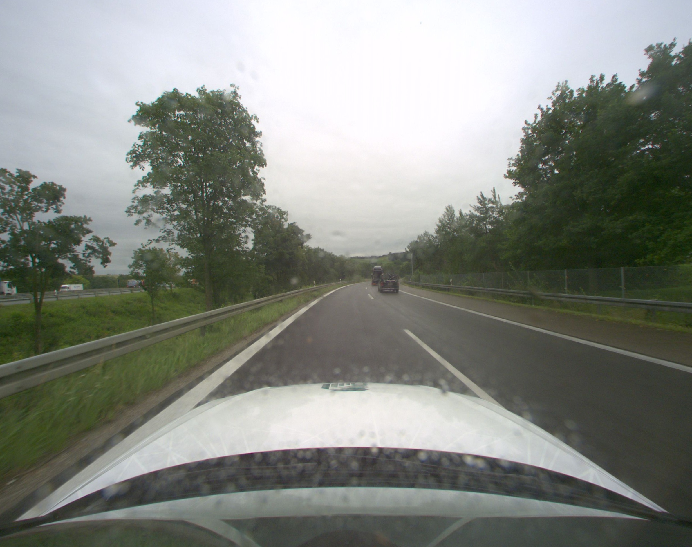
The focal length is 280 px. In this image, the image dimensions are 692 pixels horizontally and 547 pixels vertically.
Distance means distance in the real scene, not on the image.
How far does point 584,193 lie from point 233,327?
1768 centimetres

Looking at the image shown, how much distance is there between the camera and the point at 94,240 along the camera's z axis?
20.1 meters

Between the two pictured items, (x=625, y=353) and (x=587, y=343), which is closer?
(x=625, y=353)

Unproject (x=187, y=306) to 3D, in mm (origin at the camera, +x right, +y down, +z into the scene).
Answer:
(-33267, 6904, 58375)

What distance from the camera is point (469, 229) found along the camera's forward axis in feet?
96.0

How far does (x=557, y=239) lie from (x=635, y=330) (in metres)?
10.2

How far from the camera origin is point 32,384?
276 centimetres

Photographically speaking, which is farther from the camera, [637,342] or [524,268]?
[524,268]

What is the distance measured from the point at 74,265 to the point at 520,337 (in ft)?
89.8

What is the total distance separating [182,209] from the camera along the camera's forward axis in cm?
1611

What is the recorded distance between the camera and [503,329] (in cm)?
853

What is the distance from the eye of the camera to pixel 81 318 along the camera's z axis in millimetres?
28477

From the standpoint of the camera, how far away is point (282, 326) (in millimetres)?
8848

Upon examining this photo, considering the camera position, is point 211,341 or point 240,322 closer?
point 211,341

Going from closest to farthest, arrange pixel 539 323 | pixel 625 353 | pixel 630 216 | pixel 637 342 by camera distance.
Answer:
pixel 625 353, pixel 637 342, pixel 539 323, pixel 630 216

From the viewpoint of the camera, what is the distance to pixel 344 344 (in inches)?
256

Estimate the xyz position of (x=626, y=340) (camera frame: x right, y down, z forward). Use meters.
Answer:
(6.86, 1.63, 7.00)

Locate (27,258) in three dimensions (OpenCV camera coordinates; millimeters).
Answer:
(-20343, -921, 17557)

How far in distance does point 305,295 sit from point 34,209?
19136 mm

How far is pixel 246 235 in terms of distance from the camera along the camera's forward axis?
19.2m

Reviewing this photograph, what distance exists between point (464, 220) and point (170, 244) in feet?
104

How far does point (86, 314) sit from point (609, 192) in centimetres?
4474

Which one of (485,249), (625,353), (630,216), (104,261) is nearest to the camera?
(625,353)
